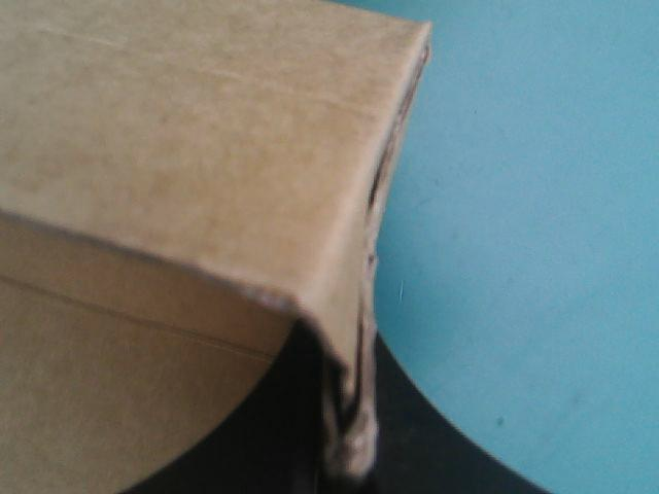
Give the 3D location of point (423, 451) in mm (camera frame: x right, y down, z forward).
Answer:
(13, 31, 70)

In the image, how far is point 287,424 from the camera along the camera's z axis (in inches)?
3.01

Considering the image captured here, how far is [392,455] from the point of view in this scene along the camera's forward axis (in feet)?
0.224

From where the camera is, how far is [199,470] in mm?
63

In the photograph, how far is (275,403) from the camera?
0.270 feet

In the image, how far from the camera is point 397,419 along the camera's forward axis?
7.8cm

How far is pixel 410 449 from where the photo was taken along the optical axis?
0.070 m

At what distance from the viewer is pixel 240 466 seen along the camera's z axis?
64 mm

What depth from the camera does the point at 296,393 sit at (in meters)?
0.086

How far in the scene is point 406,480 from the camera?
6.2 centimetres
